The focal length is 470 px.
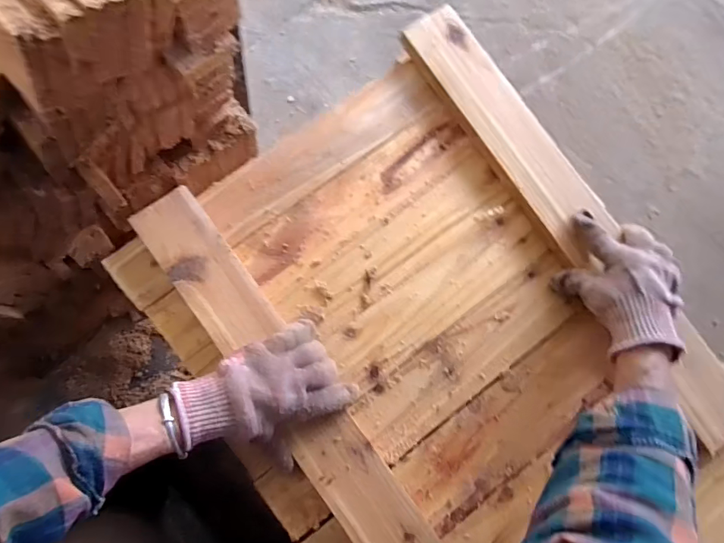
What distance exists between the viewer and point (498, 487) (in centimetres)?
48.5

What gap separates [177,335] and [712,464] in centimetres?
59.7

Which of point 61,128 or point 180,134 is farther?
point 180,134

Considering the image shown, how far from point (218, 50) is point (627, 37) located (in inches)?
71.39

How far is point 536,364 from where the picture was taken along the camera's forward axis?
530 millimetres

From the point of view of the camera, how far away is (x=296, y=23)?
1.60 meters

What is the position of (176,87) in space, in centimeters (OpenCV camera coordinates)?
(-22.3, -21.4, 55.8)

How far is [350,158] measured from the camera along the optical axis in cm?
56.9

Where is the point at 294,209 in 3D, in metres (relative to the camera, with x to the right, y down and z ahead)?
(-0.080, -0.068, 0.536)

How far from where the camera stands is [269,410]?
16.04 inches

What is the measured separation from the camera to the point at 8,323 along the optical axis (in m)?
0.64

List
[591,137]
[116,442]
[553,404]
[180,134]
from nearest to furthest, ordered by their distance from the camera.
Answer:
[116,442], [553,404], [180,134], [591,137]

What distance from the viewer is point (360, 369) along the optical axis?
0.50m

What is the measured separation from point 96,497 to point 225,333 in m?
0.19

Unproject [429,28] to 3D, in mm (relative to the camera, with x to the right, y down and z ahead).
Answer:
(75, -282, 608)

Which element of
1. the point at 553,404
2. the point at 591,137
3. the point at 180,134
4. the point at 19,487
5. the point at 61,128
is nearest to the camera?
the point at 19,487

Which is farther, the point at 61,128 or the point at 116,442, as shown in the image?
the point at 61,128

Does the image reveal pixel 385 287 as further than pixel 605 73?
No

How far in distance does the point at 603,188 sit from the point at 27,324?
1.63 m

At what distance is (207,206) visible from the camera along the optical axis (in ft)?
1.70

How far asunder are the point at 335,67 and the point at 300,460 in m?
1.44

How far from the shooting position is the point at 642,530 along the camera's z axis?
319mm

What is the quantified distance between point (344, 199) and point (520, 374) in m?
0.28
